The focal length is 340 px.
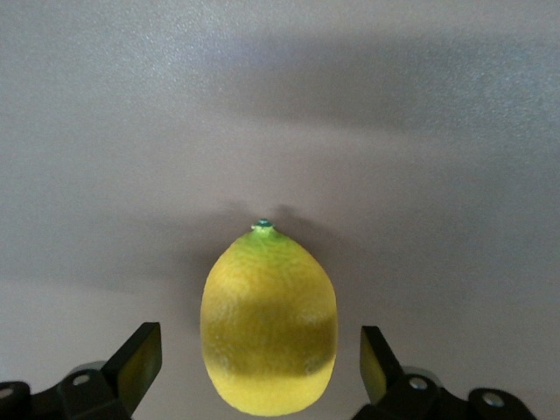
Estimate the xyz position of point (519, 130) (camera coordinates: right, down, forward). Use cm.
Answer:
(10.3, -3.6, 14.7)

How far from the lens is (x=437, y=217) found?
0.540 feet

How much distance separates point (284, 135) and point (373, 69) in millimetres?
46

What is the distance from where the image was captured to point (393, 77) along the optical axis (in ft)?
0.46

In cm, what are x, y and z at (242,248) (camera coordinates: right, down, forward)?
(-1.7, 1.5, 14.5)

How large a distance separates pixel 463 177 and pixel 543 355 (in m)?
0.13

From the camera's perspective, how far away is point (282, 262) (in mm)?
138

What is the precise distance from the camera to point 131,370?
122mm

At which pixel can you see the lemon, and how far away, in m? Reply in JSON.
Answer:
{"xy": [269, 319], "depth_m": 0.128}

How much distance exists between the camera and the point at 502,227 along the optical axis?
0.17m

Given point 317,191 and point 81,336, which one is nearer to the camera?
point 317,191

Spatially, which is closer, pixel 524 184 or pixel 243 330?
pixel 243 330

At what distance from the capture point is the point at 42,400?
0.10 metres

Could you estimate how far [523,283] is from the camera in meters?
0.18

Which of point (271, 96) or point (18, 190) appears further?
point (18, 190)

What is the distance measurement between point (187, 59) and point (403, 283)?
151mm

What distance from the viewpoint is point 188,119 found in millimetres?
151

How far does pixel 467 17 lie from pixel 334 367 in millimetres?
191
